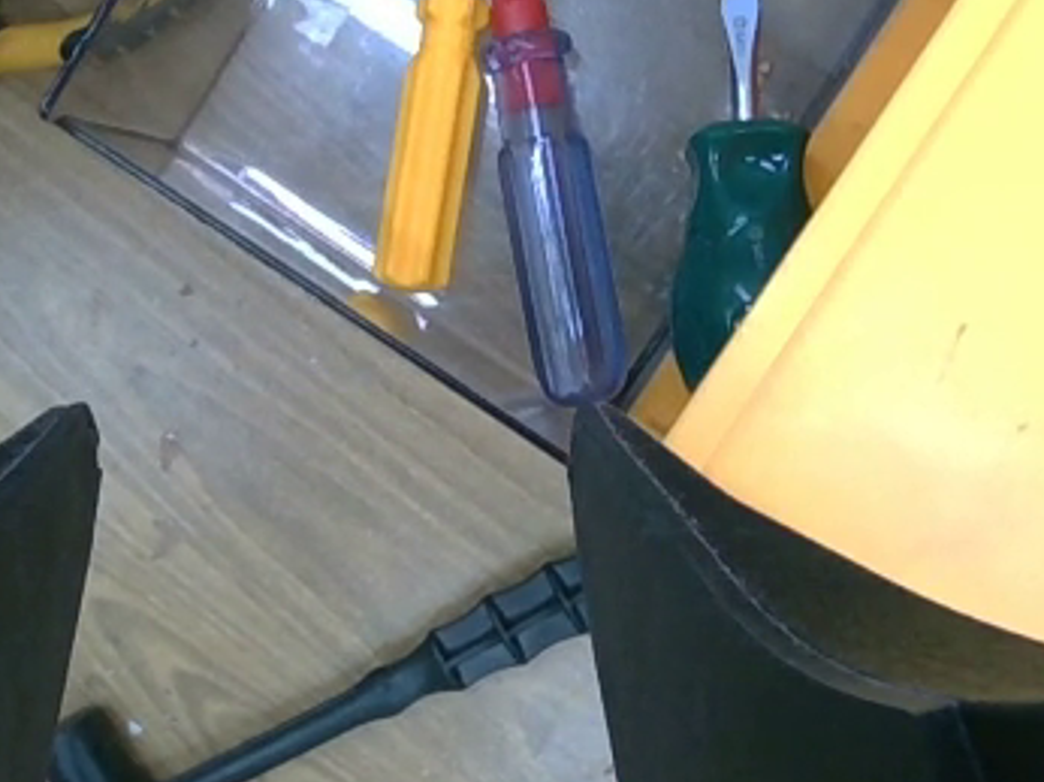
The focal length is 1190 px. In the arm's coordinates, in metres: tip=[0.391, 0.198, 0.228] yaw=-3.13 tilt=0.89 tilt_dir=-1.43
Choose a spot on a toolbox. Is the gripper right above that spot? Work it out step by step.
Toolbox: pixel (1036, 243)
Where the gripper would land: (474, 348)
Offset right in the picture ≈ 0.106 m
Offset up in the picture ≈ 0.024 m
Picture right, in the arm's axes = (cos(yaw), sin(yaw)) = (cos(-3.13), sin(-3.13)) = (-1.000, -0.012)
Picture up, in the arm's axes = (-sin(yaw), cos(yaw)) = (0.012, -1.000)
Move = offset right · picture right + offset up · picture up = 0.106 · (-1.000, -0.012) + 0.024 · (0.012, -1.000) = (-0.106, -0.025) m
New position = tip + move = (0.391, 0.198) + (-0.106, -0.025) = (0.285, 0.173) m
Length of the move = √((-0.106)² + (-0.025)²) = 0.109 m
Lined up (within 0.02 m)? 0.109 ≥ 0.02, so no
